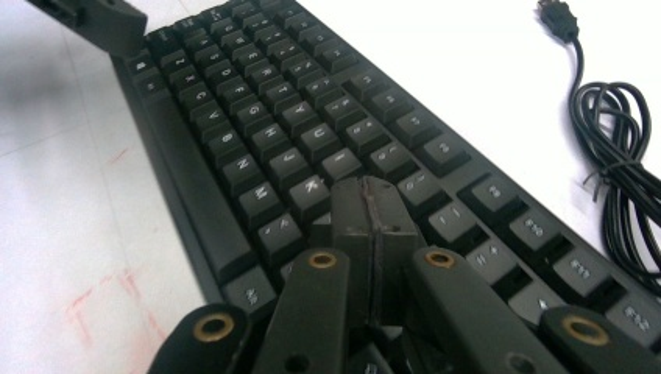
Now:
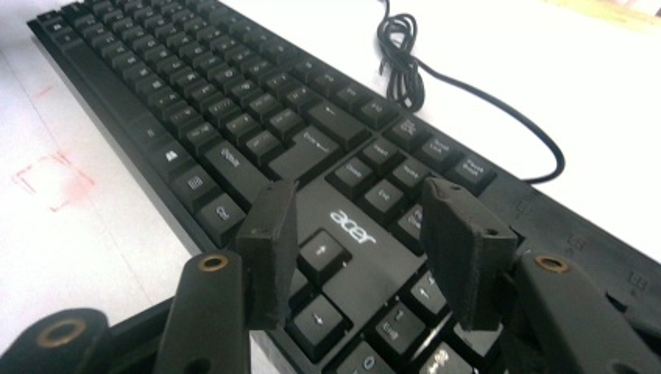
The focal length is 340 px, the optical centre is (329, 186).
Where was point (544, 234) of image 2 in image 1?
out of view
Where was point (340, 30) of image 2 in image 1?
[508, 94]
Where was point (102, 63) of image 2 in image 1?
[189, 135]
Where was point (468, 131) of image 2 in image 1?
out of view
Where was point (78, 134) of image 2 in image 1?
[152, 241]
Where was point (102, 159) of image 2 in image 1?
[179, 296]
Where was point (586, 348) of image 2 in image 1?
on the gripper
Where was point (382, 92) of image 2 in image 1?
[592, 232]
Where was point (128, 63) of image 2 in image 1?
[223, 142]
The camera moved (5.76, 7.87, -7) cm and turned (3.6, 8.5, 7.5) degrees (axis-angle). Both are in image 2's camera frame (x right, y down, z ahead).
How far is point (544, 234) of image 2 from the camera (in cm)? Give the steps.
Match in image 1: out of view, so can't triangulate
Estimated depth ~ 14.0 cm
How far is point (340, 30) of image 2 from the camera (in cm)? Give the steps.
Match in image 1: (508, 94)
Lens distortion: small
Corrected for the turn = (508, 94) rotated by (-3.6, -8.5, -7.5) degrees = (435, 104)
Shift in x = 435 - 340 = 95 px
Pixels from centre = 435 - 329 = 106 px
Depth = (focal length * move right - pixels from centre * move ahead) / shift = (340 * 5.76 - 106 * (-7)) / 95 = (1958.4 - (-742)) / 95 = 2700.4 / 95 = 28.4 cm
